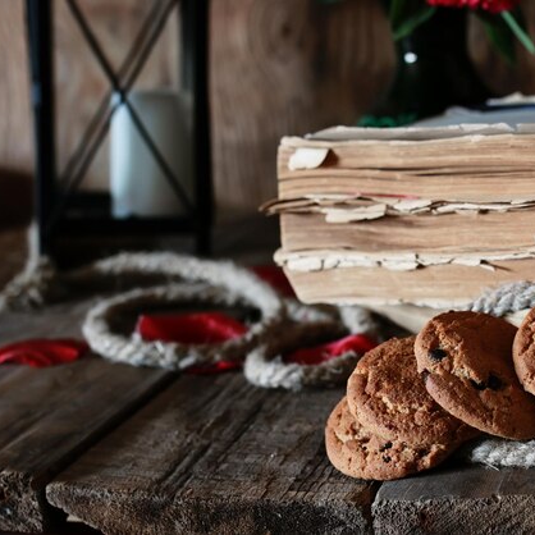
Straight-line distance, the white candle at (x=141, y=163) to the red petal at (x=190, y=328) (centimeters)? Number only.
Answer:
21.4
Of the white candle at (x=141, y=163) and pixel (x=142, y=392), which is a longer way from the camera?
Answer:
white candle at (x=141, y=163)
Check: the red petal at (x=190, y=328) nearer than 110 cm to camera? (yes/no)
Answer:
yes
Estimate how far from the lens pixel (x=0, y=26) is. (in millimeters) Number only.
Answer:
1164
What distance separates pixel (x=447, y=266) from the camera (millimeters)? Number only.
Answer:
755
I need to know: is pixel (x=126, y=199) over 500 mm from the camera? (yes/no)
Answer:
yes
